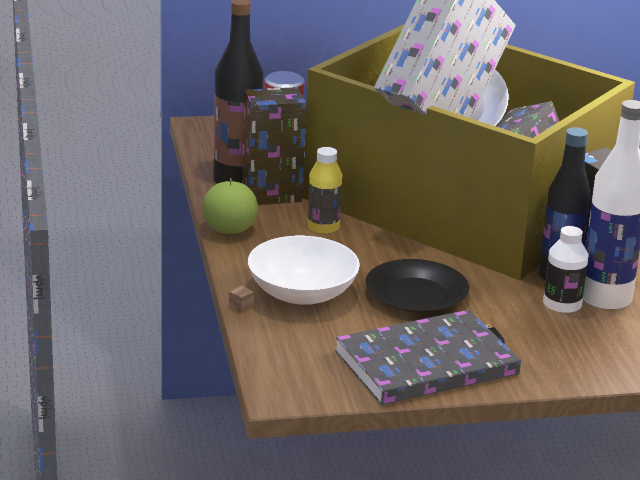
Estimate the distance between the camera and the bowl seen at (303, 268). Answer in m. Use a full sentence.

The depth of the bowl seen at (303, 268) is 2.44 m.

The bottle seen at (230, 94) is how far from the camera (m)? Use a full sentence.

Measured from the camera, the bottle seen at (230, 94) is 2.61 m away.

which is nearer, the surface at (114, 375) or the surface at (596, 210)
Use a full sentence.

Between the surface at (114, 375) and the surface at (596, 210), the one that comes first in depth is the surface at (596, 210).

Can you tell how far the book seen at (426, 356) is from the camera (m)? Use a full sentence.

The estimated depth of the book seen at (426, 356) from the camera is 2.22 m.

